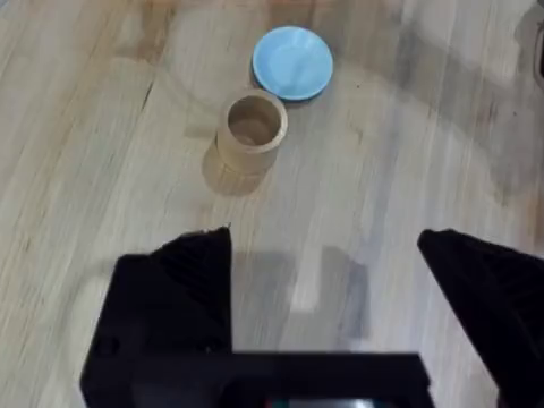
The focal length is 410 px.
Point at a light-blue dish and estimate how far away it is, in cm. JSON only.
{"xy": [292, 61], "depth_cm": 41.0}
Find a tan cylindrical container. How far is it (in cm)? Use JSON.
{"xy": [254, 122], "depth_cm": 37.9}
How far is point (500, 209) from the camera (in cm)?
39.8
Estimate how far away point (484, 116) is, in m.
0.418
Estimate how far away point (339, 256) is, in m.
0.377
